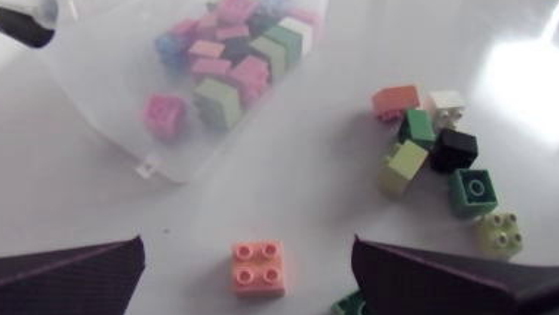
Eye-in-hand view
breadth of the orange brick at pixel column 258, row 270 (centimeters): 3.2
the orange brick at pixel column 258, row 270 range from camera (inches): 7.5
